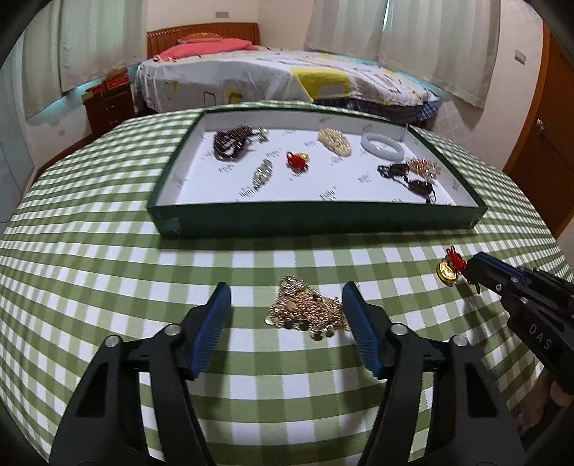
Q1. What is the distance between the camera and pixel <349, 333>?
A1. 121 millimetres.

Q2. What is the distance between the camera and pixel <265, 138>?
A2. 274 millimetres.

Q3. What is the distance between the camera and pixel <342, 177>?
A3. 227 millimetres.

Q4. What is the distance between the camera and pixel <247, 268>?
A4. 147 millimetres.

